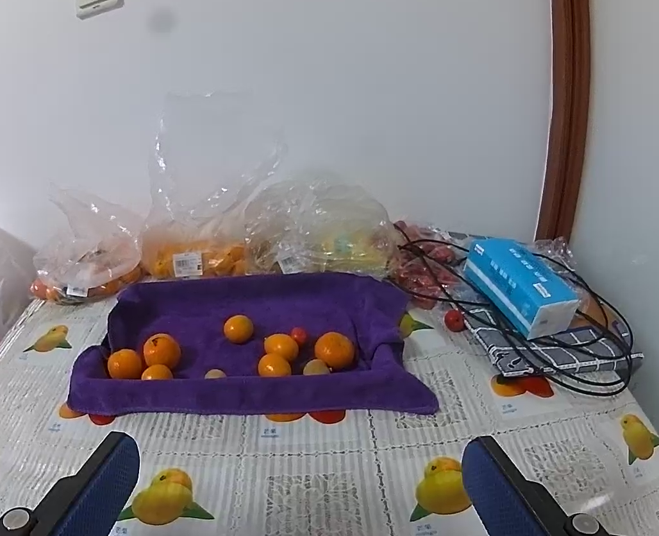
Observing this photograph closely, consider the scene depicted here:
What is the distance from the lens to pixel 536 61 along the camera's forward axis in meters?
0.577

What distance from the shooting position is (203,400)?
0.357m

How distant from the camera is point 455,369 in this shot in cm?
42.0

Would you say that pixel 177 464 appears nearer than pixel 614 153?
Yes

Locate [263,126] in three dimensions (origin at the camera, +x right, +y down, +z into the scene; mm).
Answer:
(-86, -193, 505)

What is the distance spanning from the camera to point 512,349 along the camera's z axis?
424 millimetres

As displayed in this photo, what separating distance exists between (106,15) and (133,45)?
3.38 inches

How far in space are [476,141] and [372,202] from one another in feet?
1.102

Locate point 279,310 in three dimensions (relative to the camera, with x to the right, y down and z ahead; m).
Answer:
(-0.067, 0.056, 0.522)

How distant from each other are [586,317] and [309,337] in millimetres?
406

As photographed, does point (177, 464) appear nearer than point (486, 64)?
Yes

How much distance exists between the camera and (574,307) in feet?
1.457

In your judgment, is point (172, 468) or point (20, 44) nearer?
point (172, 468)

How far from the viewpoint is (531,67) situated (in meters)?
0.582

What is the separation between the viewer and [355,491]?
289mm

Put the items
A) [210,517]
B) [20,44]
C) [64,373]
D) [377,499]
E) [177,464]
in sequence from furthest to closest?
[20,44]
[64,373]
[177,464]
[377,499]
[210,517]

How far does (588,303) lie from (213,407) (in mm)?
558

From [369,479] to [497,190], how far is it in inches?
22.97

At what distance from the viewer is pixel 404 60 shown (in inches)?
22.95

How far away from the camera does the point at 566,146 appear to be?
1.998ft

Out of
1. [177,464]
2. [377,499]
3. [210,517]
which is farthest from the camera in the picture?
[177,464]

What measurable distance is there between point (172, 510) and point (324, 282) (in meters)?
0.352

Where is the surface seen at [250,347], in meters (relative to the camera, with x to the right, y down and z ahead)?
(-0.093, 0.093, 0.453)
